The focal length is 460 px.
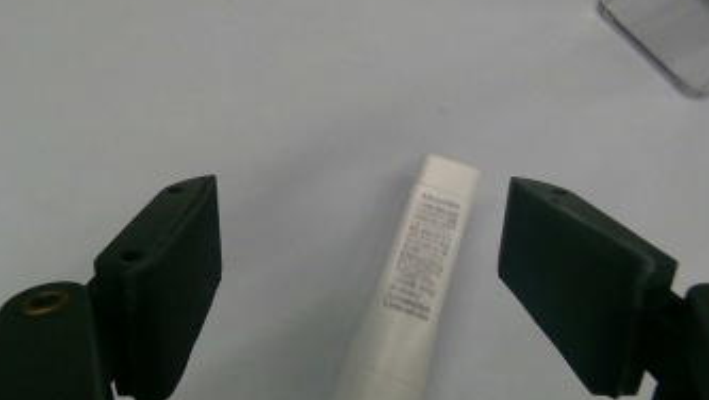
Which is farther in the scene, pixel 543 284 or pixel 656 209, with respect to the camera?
pixel 656 209

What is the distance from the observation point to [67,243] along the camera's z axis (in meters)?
0.16

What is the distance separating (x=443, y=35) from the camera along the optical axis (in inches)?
7.64

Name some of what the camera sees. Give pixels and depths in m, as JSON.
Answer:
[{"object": "small white tube", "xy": [407, 303], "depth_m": 0.131}]

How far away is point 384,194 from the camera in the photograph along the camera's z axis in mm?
166

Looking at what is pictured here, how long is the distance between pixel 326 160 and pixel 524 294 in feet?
0.30

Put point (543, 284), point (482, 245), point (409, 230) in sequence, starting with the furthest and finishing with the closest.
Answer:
point (482, 245)
point (409, 230)
point (543, 284)

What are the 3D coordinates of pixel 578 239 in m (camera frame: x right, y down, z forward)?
(0.040, 0.007, 0.085)

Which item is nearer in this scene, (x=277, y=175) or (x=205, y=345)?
(x=205, y=345)

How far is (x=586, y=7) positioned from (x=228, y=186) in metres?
0.17

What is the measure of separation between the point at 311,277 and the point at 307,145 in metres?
0.05

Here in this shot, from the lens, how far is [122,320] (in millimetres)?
68

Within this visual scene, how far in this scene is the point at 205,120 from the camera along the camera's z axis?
0.18m

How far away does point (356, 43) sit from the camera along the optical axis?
19.1 cm

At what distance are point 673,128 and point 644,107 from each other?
0.043 ft

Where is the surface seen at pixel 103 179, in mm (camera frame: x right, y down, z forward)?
(-92, -7, 165)

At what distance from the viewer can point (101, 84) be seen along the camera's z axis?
0.592ft

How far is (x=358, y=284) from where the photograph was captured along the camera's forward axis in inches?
6.07
